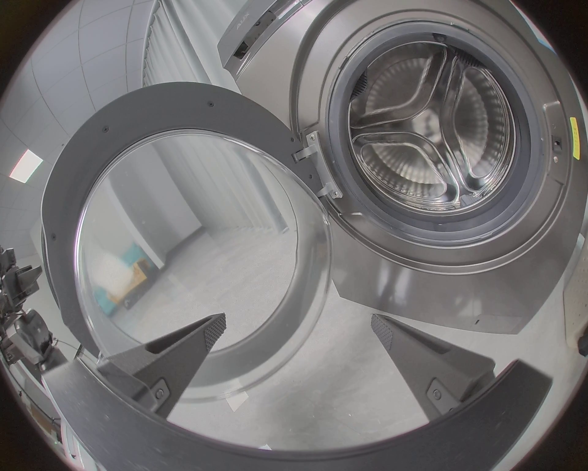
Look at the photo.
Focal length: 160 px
<question>Which is nearest the camera out of the spot at 381,226 and the spot at 348,102?
1: the spot at 381,226 2: the spot at 348,102</question>
<answer>2</answer>
<question>Depth to the spot at 338,152, please.
1: 0.518 m 2: 0.251 m</question>
<answer>2</answer>
<question>How far from the camera would you say the spot at 342,136 is?
1: 0.235 m 2: 0.373 m 3: 0.093 m 4: 0.147 m</question>
<answer>1</answer>
<question>What depth does the camera see the spot at 341,187 at?
1: 0.294 m 2: 0.473 m 3: 0.183 m 4: 0.761 m</question>
<answer>1</answer>
<question>how far away is the spot at 341,187 from the spot at 348,102
1: 0.314 m 2: 0.151 m</question>
<answer>2</answer>
<question>What distance is the spot at 423,308 from the camera at?
1: 0.079 m 2: 0.313 m 3: 0.198 m 4: 0.125 m</question>
<answer>2</answer>
<question>For this image, determine the depth of the spot at 403,225.
1: 0.122 m 2: 0.255 m 3: 0.532 m</question>
<answer>2</answer>
<question>Can you measure the spot at 338,152 to the spot at 423,308?
1: 0.221 m 2: 1.499 m 3: 0.791 m 4: 0.418 m</question>
<answer>4</answer>
